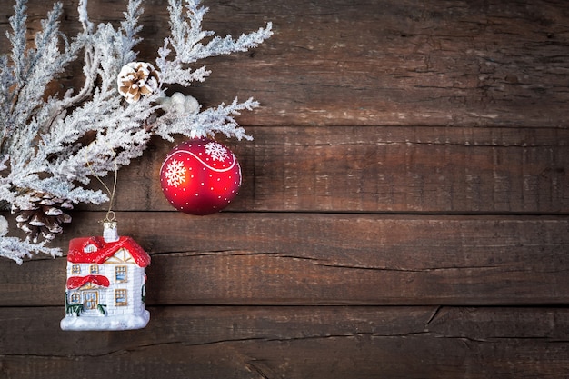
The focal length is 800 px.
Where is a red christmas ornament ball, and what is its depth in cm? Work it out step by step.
Location: (200, 176)
Endpoints: (160, 183), (240, 170)
Apparent span = √((240 - 160)² + (183 - 170)²) = 81 px
Real span ≈ 7.2 cm
Depth = focal length × real span / apparent span = 800 × 7.2 / 81 = 71.1 cm
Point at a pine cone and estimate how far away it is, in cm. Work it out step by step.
Location: (43, 216)
Endpoints: (17, 225), (72, 206)
Apparent span = √((72 - 17)² + (225 - 206)²) = 58 px
Real span ≈ 5.4 cm
Depth = focal length × real span / apparent span = 800 × 5.4 / 58 = 74.5 cm
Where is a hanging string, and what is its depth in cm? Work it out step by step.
Location: (111, 192)
Endpoints: (109, 146), (112, 221)
Apparent span = √((112 - 109)² + (221 - 146)²) = 75 px
Real span ≈ 7.3 cm
Depth = focal length × real span / apparent span = 800 × 7.3 / 75 = 77.9 cm
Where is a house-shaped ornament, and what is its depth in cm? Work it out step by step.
Location: (105, 283)
Endpoints: (102, 329), (111, 222)
Apparent span = √((111 - 102)² + (329 - 222)²) = 107 px
Real span ≈ 9.8 cm
Depth = focal length × real span / apparent span = 800 × 9.8 / 107 = 73.3 cm
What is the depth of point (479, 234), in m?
0.795
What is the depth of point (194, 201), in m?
0.713
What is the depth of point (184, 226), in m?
0.791
